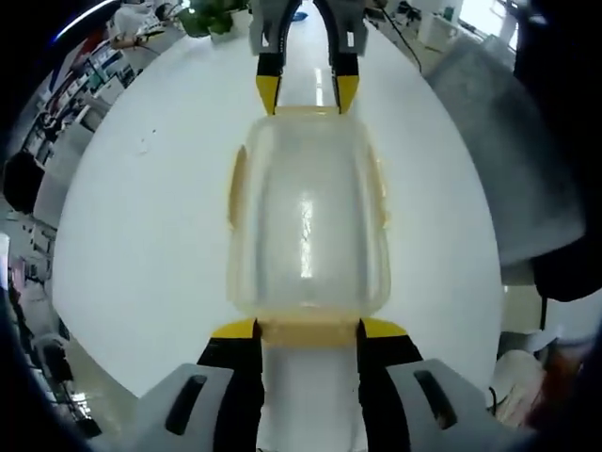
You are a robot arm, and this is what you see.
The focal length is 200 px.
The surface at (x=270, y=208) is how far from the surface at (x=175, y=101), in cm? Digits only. 40.0
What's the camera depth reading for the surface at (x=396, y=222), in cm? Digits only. 20.7
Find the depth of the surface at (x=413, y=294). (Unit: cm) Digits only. 18.2
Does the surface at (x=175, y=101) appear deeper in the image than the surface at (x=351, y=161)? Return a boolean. True
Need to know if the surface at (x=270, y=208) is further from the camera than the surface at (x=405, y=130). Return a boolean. False
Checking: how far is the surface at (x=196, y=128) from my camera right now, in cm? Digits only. 27.6
